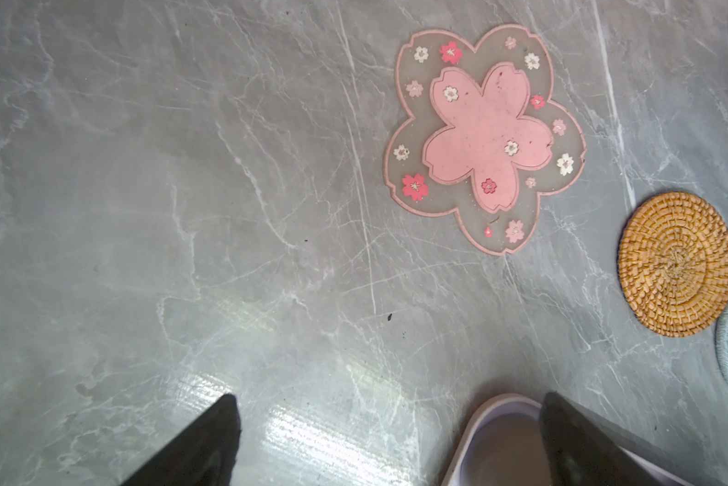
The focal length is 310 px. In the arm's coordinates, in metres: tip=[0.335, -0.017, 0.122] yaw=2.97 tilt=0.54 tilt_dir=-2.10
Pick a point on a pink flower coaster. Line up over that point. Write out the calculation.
Pink flower coaster: pixel (485, 150)
Where the gripper would land: (352, 325)
Offset right in the picture ≈ 0.094 m
Offset up in the picture ≈ 0.113 m
Picture right, in the arm's axes = (cos(yaw), sin(yaw)) = (cos(2.97), sin(2.97)) = (-0.985, 0.171)
Picture up, in the arm's axes = (-sin(yaw), cos(yaw)) = (-0.171, -0.985)
Move = offset right × picture right + offset up × picture up = 0.094 × (-0.985, 0.171) + 0.113 × (-0.171, -0.985) = (-0.112, -0.095) m
Goal = tip + move = (0.335, -0.017) + (-0.112, -0.095) = (0.223, -0.112) m
Length of the move = √((-0.112)² + (-0.095)²) = 0.147 m
Lined up before moving (within 0.02 m)? 0.147 ≥ 0.02, so no
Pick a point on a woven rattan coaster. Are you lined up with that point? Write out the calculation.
Woven rattan coaster: pixel (675, 247)
Where the gripper would land: (352, 325)
Offset right in the picture ≈ 0.258 m
Offset up in the picture ≈ 0.047 m
Picture right, in the arm's axes = (cos(yaw), sin(yaw)) = (cos(2.97), sin(2.97)) = (-0.985, 0.171)
Picture up, in the arm's axes = (-sin(yaw), cos(yaw)) = (-0.171, -0.985)
Move = offset right × picture right + offset up × picture up = 0.258 × (-0.985, 0.171) + 0.047 × (-0.171, -0.985) = (-0.262, -0.002) m
Goal = tip + move = (0.335, -0.017) + (-0.262, -0.002) = (0.073, -0.019) m
Length of the move = √((-0.262)² + (-0.002)²) = 0.262 m
Lined up (within 0.02 m)? 0.262 ≥ 0.02, so no
